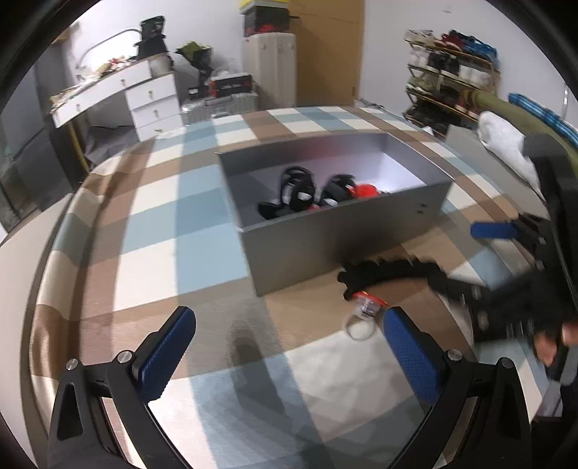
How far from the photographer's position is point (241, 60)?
1.308m

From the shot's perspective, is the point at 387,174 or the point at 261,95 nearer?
the point at 387,174

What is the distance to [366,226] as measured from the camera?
143 mm

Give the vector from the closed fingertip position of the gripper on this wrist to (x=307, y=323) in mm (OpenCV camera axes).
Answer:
(13, 16, 9)

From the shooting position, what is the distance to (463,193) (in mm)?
250

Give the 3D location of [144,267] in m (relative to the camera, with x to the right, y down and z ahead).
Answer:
(-0.128, 0.018, 0.166)

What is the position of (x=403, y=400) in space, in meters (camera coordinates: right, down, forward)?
(0.071, 0.096, 0.100)

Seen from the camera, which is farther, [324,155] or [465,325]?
[324,155]

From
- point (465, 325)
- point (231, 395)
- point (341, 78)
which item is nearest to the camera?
point (231, 395)

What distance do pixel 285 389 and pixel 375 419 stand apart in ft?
0.193

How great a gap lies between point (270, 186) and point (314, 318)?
12.8 centimetres

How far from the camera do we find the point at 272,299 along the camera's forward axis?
0.495ft

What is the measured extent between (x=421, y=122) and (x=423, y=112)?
109mm

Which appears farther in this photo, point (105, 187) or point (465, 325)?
point (105, 187)

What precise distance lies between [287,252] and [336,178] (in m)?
0.078

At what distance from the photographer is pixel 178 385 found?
10.7 cm

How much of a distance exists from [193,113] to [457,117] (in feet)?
5.662

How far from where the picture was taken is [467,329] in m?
0.126

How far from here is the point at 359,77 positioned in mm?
1764

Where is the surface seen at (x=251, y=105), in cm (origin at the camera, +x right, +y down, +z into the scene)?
(-22.3, -85.0, 112.8)

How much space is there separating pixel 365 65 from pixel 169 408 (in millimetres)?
2623

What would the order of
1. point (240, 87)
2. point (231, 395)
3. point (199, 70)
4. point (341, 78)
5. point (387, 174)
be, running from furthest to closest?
point (341, 78) > point (199, 70) > point (240, 87) > point (387, 174) > point (231, 395)

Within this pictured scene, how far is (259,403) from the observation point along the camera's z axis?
0.344 feet

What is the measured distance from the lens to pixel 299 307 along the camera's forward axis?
147 mm

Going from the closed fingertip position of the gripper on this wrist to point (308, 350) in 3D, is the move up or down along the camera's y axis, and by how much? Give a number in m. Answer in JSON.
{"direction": "down", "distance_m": 0.030}

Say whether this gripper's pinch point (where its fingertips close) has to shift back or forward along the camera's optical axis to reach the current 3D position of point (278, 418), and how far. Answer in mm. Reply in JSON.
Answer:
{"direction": "back", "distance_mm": 31}

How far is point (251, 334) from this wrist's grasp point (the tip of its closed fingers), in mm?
33
